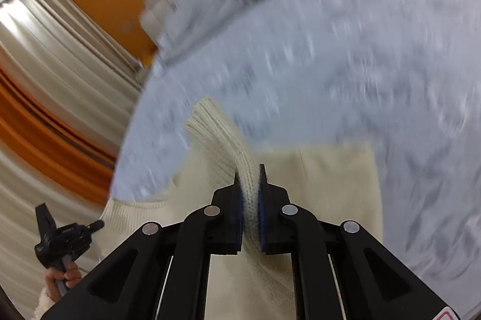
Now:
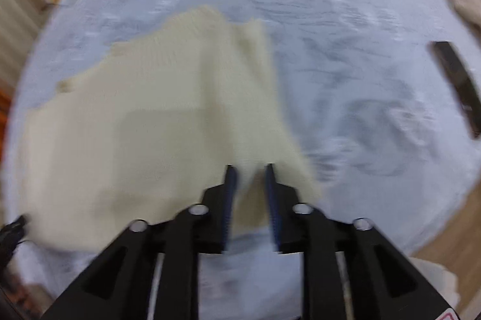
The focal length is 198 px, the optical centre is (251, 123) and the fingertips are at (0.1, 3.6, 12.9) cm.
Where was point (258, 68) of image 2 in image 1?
[371, 203]
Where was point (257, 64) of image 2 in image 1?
[370, 198]
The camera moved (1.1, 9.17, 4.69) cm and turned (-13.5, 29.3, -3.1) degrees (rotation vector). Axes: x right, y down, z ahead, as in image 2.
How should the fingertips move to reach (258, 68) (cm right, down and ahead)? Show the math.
In image 1: (371, 203)
Lens distortion: too large to triangulate
Depth ~ 18.6 cm
Right of the camera = (x - centre x) * depth / focal length = (258 - 251) * 18.6 / 198 = 0.7 cm
Down from the camera = (y - centre y) * depth / focal length = (68 - 123) * 18.6 / 198 = -5.2 cm
Offset = (right, down, depth) - fingertips = (0.7, -5.2, 18.6) - (0.1, 3.6, 12.9) = (0.6, -8.8, 5.7) cm
Between the fingers? no
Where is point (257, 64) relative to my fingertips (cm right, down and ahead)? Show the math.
In image 1: (370, 198)
Lens distortion: too large to triangulate
Depth ~ 18.8 cm
Right of the camera ~ 0.5 cm
Down from the camera ~ -5.8 cm
Offset = (right, down, depth) - fingertips = (0.5, -5.8, 18.8) - (0.1, 3.6, 12.9) = (0.4, -9.4, 5.9) cm
Between the fingers? no
